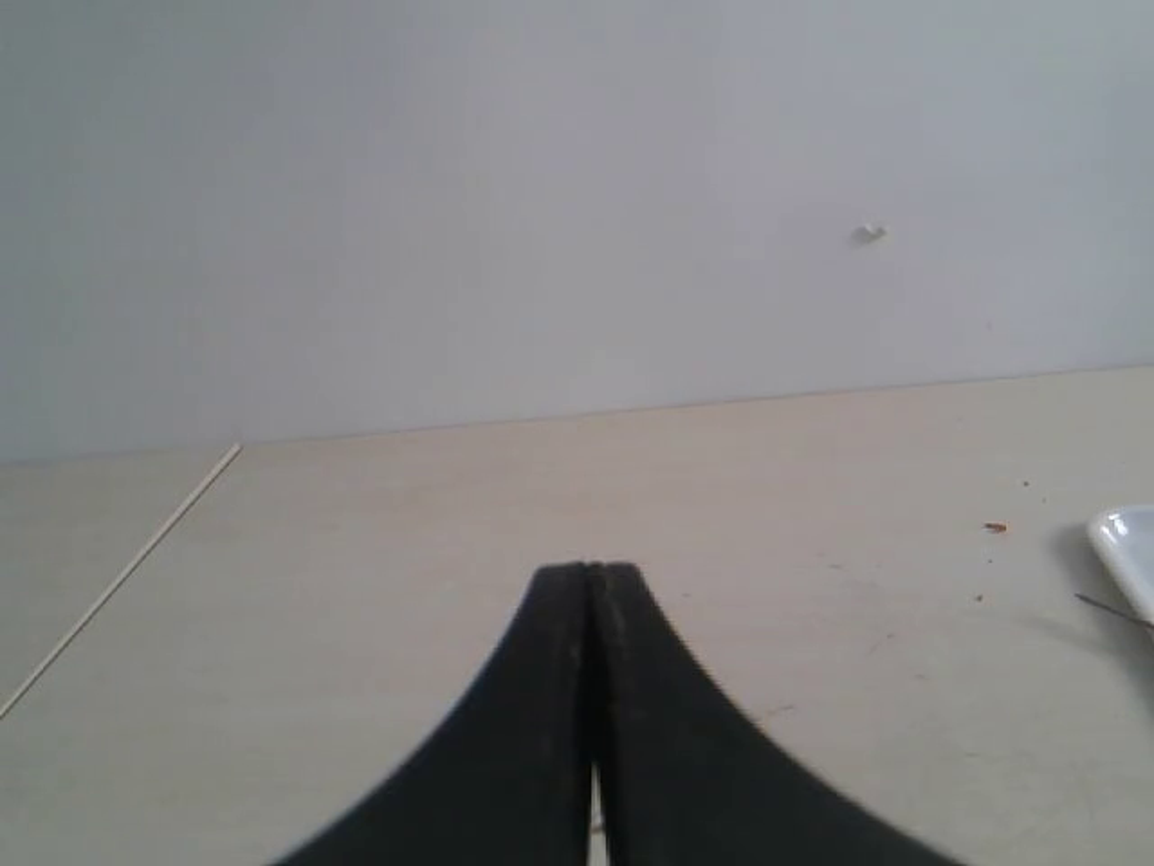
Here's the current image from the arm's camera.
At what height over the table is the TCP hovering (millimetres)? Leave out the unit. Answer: 219
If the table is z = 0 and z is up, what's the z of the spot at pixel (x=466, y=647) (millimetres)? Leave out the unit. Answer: 0
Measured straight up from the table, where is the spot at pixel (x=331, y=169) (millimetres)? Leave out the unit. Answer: 217
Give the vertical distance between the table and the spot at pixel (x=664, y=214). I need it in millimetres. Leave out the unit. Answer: 158
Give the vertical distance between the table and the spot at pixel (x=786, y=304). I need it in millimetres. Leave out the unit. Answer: 78
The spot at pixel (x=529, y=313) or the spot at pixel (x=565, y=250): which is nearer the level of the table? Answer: spot at pixel (x=529, y=313)
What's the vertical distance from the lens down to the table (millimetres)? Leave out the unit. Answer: 295
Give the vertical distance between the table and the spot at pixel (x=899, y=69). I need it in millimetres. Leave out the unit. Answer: 235
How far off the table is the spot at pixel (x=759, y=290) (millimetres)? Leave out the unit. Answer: 91
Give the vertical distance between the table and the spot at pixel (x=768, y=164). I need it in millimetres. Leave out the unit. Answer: 184
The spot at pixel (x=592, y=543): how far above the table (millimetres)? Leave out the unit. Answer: 0
